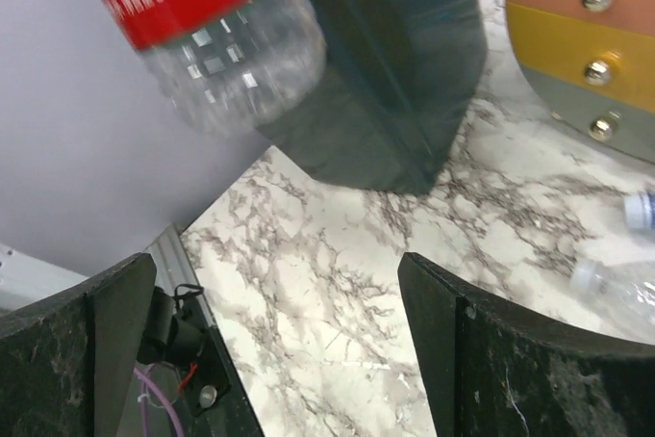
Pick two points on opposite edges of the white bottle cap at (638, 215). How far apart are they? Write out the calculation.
True size ≈ 3.2 cm
Endpoints: (638, 193), (638, 229)
Size in pixels = 229 - 193 = 36 px
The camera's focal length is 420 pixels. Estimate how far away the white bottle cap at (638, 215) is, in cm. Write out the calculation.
Depth = focal length × true size / size in pixels = 420 × 3.2 / 36 = 37.3 cm
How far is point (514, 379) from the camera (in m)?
0.074
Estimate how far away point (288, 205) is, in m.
0.687
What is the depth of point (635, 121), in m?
0.370
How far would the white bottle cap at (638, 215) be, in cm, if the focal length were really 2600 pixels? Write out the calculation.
Depth = focal length × true size / size in pixels = 2600 × 3.2 / 36 = 231.1 cm
